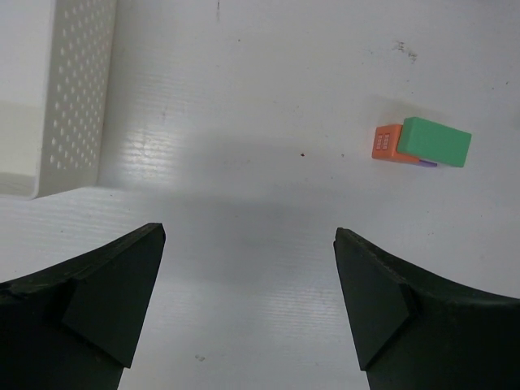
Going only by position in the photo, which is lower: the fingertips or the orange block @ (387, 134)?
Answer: The fingertips are lower in the photo.
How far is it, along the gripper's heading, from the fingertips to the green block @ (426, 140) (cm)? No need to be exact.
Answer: Depth-wise, along the approach, the green block @ (426, 140) lies in front of the fingers by 12 cm.
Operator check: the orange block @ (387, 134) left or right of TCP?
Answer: The orange block @ (387, 134) is positioned to the gripper's right.
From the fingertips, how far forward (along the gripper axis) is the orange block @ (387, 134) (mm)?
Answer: The along-axis distance from the fingertips to the orange block @ (387, 134) works out to 139 mm.
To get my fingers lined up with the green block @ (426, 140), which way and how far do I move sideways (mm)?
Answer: For the fingers to line up with the green block @ (426, 140), the hand should shift 141 mm to the right.
